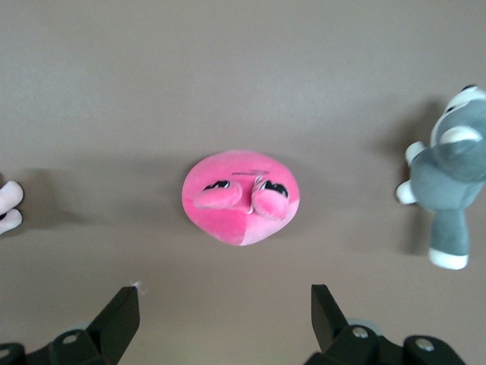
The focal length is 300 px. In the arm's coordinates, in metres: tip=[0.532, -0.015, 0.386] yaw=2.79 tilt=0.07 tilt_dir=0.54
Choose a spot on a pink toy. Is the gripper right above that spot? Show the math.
Pink toy: pixel (240, 194)
Spot straight below the gripper: (242, 199)
Error right in the picture ~ -0.001 m
Error up in the picture ~ 0.012 m
Picture right, in the arm's axes = (cos(yaw), sin(yaw)) = (cos(2.79), sin(2.79)) = (-0.939, 0.344)
Picture up, in the arm's axes = (-sin(yaw), cos(yaw)) = (-0.344, -0.939)
Move = error right * picture right + error up * picture up = -0.001 * (-0.939, 0.344) + 0.012 * (-0.344, -0.939) = (-0.003, -0.012) m
New position = tip + move = (0.532, -0.015) + (-0.003, -0.012) = (0.529, -0.027) m
Length of the move = sqrt((-0.003)**2 + (-0.012)**2) = 0.012 m
Lined up (within 0.02 m)? 0.012 < 0.02, so yes
